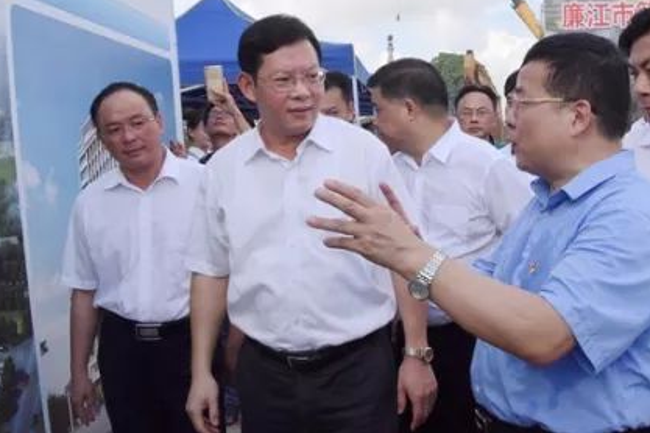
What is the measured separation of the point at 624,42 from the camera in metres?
2.07

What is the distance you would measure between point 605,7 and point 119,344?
47.7ft

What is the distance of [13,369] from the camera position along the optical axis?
2.58 metres

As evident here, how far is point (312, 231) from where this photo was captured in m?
2.21

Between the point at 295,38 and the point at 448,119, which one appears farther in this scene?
the point at 448,119

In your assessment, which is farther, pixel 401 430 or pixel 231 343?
pixel 401 430

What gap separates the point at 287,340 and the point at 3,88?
1240 millimetres

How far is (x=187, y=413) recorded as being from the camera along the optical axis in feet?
8.48

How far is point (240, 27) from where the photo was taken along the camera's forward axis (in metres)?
7.52

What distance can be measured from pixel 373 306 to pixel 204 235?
54cm

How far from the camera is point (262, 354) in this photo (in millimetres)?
2252

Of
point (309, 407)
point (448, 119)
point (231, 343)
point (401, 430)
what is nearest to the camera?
point (309, 407)

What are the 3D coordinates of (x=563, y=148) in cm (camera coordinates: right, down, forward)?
(46, -13, 155)

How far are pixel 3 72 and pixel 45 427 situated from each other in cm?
120

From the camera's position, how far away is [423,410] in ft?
7.56

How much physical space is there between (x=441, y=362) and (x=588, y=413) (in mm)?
1436

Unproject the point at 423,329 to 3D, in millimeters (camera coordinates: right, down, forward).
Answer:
(278, 318, 2304)

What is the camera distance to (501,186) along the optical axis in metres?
2.88

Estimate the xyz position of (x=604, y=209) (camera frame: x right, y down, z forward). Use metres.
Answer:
(0.50, -0.01, 1.44)

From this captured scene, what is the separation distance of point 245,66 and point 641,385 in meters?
1.36

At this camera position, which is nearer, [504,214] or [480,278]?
[480,278]

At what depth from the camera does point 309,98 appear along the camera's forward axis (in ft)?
7.39

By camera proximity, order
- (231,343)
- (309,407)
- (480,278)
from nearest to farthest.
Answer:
(480,278) < (309,407) < (231,343)
